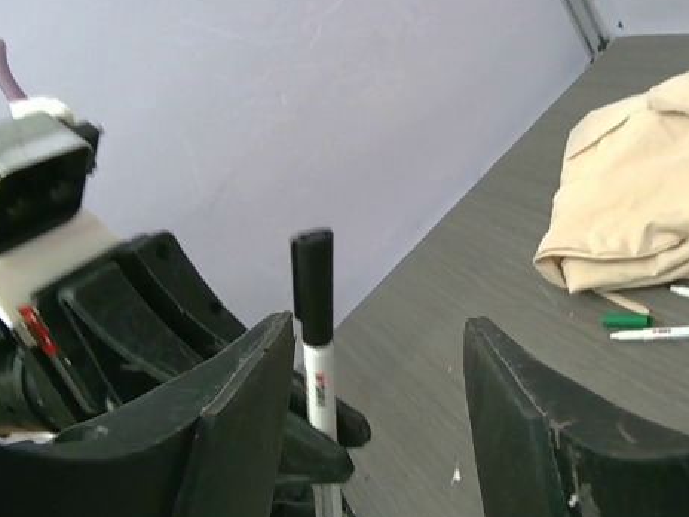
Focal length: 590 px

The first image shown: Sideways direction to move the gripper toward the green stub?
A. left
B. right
B
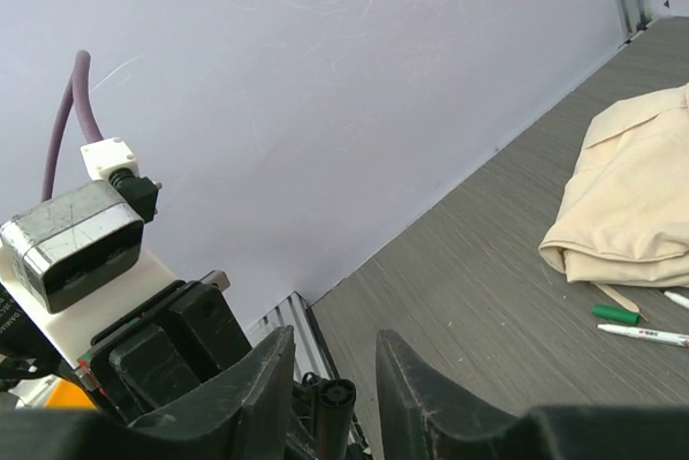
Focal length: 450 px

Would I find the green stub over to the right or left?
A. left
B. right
B
